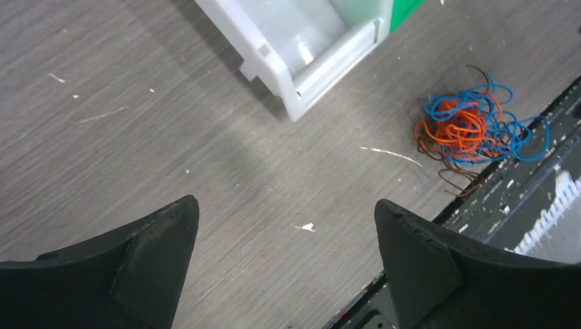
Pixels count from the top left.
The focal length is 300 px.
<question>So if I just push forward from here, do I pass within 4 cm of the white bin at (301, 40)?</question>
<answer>yep</answer>
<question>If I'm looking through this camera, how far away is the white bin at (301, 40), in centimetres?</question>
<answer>27.3 cm</answer>
